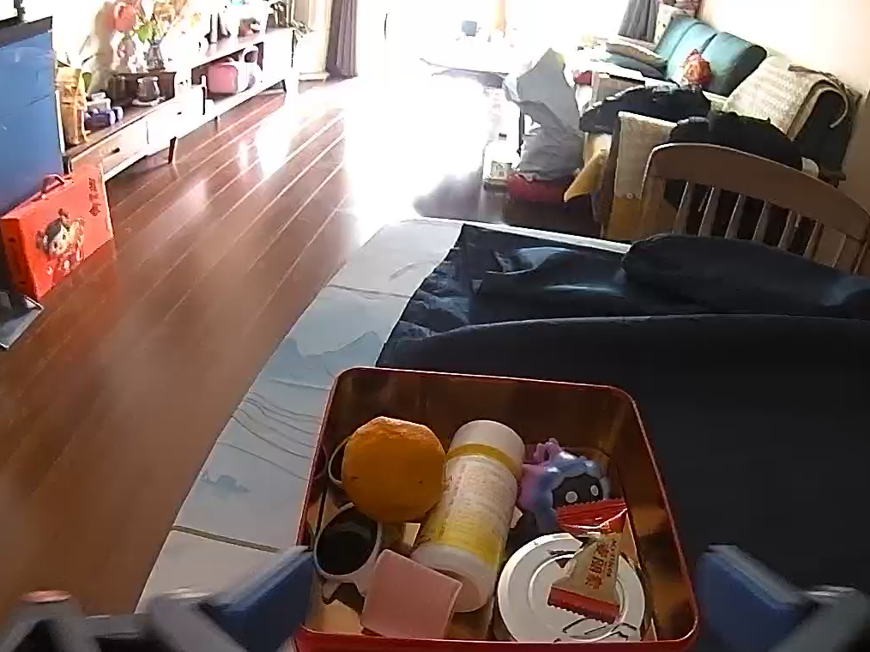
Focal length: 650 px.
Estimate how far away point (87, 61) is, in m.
2.125
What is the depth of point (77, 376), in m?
1.495
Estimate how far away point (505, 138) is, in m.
2.910
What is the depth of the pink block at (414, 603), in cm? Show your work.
Actual size ≈ 4.3 cm
Edge pixels: (364, 586), (451, 616)
Size in pixels = √((451 - 364)² + (616 - 586)²) = 92 px
Depth = focal length × actual size / size in pixels = 650 × 4.3 / 92 = 30.4 cm
